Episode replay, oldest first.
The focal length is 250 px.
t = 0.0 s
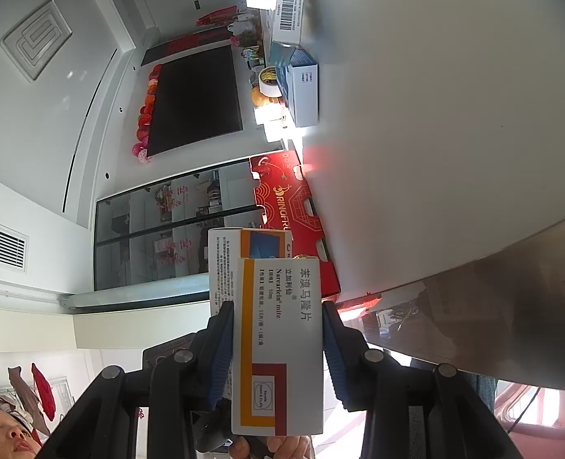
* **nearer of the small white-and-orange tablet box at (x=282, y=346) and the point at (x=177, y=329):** small white-and-orange tablet box at (x=282, y=346)
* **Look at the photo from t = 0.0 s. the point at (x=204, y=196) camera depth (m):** 2.02
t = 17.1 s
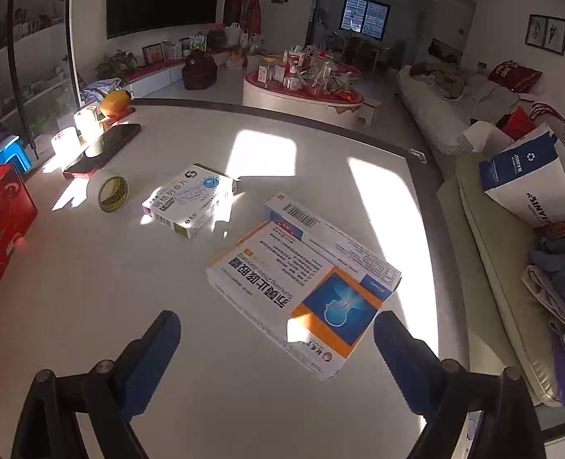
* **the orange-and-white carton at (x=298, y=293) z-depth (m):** 0.17
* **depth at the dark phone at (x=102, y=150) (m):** 0.31
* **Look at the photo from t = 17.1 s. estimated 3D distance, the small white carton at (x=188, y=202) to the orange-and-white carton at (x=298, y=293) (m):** 0.15
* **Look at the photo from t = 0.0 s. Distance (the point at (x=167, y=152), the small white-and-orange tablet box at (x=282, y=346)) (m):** 2.68
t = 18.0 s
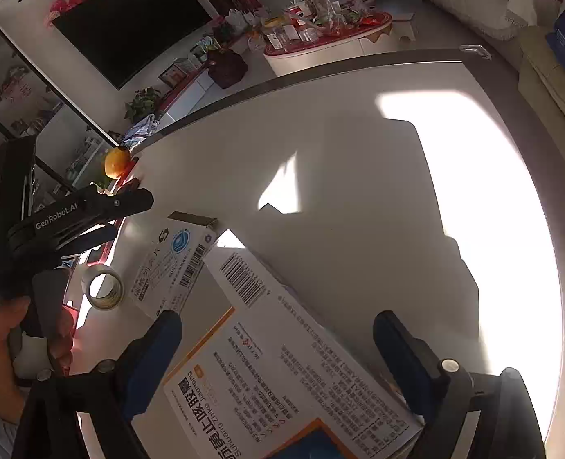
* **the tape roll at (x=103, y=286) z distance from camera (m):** 0.26
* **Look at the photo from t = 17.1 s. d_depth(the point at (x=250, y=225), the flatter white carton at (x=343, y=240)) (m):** 0.05
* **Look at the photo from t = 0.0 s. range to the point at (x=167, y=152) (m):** 2.34
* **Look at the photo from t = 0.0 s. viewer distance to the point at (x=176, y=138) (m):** 2.35
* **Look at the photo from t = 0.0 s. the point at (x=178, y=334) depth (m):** 1.37
